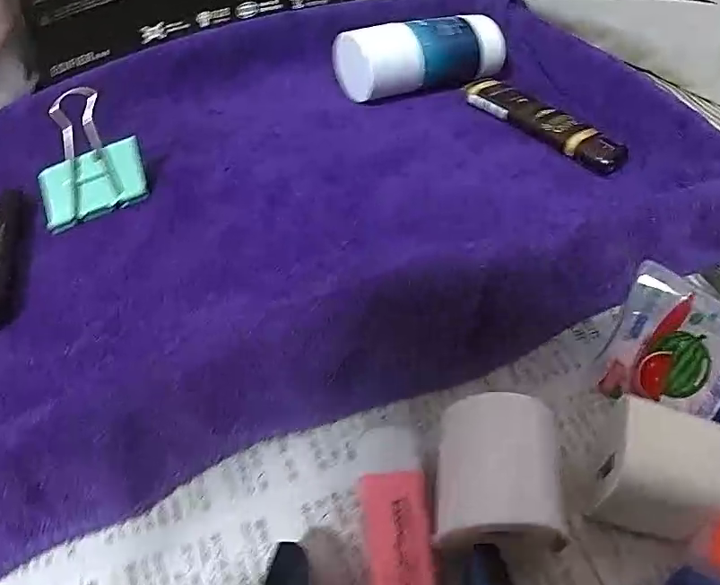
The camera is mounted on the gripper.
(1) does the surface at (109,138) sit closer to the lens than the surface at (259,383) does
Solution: no
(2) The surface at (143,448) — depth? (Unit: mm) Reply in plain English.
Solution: 116 millimetres from the camera.
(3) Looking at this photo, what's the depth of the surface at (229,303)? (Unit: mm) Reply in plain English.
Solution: The depth is 168 millimetres.
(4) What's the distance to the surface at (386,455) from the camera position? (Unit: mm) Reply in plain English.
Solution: Approximately 127 millimetres.
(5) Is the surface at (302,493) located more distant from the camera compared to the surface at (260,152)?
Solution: no
